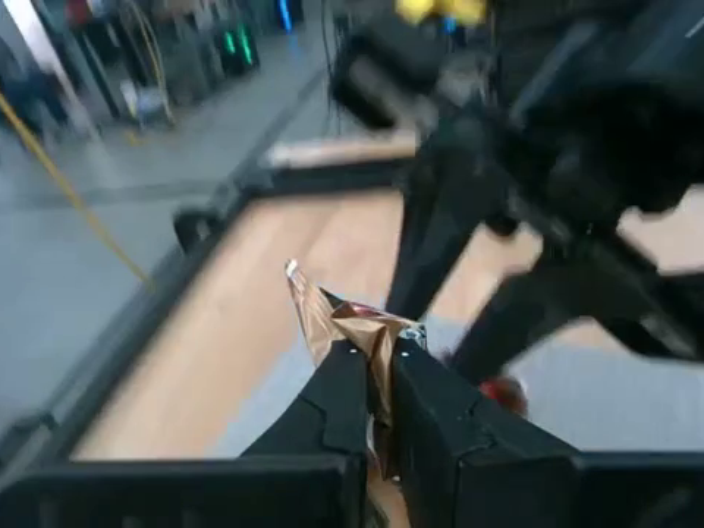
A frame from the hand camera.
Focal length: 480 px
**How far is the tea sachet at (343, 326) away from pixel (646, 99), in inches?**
4

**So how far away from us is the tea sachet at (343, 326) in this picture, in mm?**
106

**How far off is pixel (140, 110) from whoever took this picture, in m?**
4.22

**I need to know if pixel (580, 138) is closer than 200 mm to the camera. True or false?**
true

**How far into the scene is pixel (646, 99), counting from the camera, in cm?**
13

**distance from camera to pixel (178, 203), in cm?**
287

